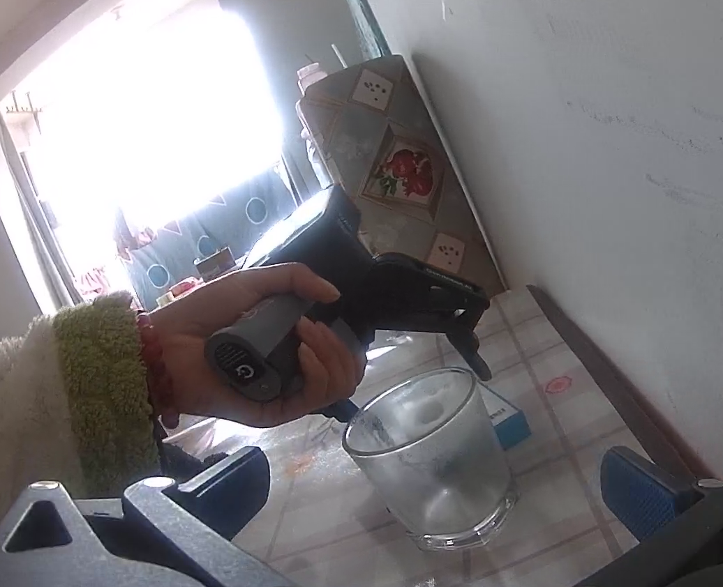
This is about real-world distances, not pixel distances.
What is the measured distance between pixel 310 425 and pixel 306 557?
19.5cm

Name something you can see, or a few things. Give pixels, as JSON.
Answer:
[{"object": "clear glass", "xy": [434, 466]}]

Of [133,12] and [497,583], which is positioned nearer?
[497,583]

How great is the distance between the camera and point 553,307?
0.500 m

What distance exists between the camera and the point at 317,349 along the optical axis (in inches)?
11.37

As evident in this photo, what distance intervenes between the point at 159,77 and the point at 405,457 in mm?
4066

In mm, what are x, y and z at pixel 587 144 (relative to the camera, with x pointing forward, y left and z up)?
(235, -109, 76)

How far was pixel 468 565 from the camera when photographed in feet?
0.750

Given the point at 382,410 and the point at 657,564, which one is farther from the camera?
the point at 382,410

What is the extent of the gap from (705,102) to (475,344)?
24.9cm

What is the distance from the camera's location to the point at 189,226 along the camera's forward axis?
404.9 cm

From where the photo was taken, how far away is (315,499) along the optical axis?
370 millimetres

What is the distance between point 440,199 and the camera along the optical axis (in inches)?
32.40

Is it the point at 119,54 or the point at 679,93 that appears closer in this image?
the point at 679,93

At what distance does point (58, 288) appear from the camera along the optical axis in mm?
3217

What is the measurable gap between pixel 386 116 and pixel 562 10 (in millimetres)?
615

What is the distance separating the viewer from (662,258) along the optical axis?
197 millimetres

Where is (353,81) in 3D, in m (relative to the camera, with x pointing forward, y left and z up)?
(0.767, 0.020, 0.329)
